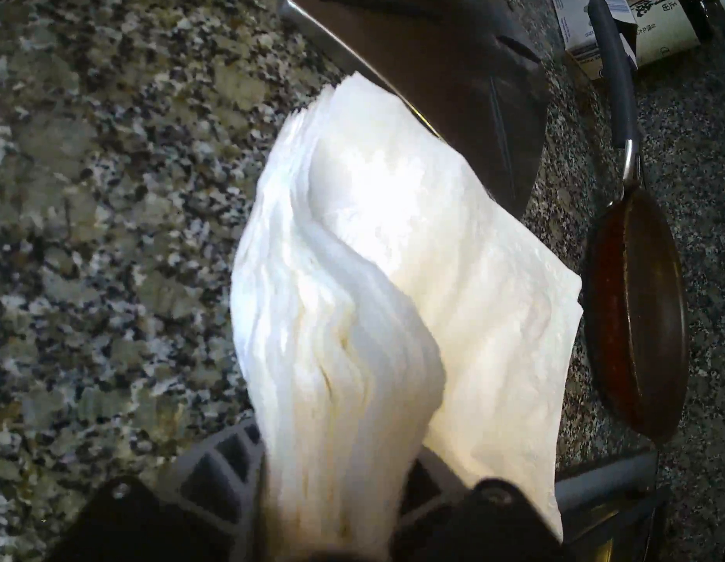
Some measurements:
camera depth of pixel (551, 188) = 28.4 cm
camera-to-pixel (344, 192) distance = 13.4 cm
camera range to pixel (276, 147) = 14.0 cm
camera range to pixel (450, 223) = 15.4 cm
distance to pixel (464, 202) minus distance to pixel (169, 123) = 3.6 cm
